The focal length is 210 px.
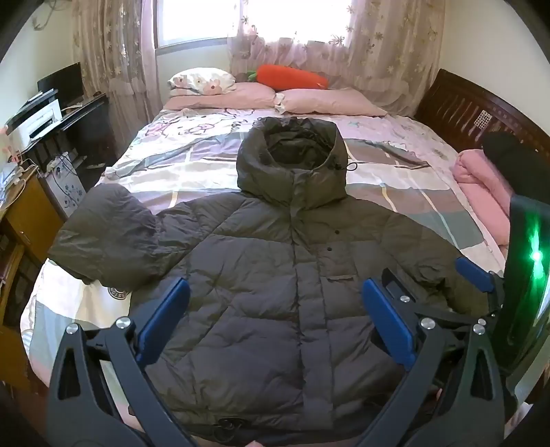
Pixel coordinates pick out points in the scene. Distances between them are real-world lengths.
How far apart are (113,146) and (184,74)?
1042mm

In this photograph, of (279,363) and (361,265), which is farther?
(361,265)

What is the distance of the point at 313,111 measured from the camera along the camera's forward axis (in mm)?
1082

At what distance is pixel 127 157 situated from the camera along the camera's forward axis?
0.692 metres

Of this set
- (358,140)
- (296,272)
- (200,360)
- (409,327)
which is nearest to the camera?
(409,327)

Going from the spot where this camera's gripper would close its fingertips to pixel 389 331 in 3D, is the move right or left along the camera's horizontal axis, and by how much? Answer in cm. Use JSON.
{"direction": "right", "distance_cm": 4.9}

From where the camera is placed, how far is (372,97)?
52.37 inches

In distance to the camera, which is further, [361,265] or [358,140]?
[358,140]

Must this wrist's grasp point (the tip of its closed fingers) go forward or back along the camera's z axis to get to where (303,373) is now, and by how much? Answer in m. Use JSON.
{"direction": "forward", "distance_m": 0.109}

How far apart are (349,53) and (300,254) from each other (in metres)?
1.518

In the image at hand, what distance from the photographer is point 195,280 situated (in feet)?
1.140

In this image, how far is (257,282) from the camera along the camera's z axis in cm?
36.5

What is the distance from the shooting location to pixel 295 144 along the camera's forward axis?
1.971 feet

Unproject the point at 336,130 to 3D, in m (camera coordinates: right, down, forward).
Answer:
(0.172, -0.245, 0.538)

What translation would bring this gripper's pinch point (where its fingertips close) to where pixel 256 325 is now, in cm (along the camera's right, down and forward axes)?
(-2.9, 13.5, 17.1)

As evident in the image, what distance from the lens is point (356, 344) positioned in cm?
26.8

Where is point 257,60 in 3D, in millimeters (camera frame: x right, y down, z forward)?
(-124, -1098, 1160)

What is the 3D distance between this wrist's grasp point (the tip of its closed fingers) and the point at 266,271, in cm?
26.3

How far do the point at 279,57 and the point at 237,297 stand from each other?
59.31 inches

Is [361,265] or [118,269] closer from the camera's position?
[118,269]

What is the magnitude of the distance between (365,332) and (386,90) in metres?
1.708

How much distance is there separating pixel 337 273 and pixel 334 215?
153 millimetres

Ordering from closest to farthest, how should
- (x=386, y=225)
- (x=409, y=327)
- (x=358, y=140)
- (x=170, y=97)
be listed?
1. (x=409, y=327)
2. (x=386, y=225)
3. (x=358, y=140)
4. (x=170, y=97)

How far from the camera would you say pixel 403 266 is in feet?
1.290

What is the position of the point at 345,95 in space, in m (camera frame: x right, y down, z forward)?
(0.471, -0.827, 1.188)

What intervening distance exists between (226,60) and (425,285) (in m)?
1.655

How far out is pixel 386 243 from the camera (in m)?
0.440
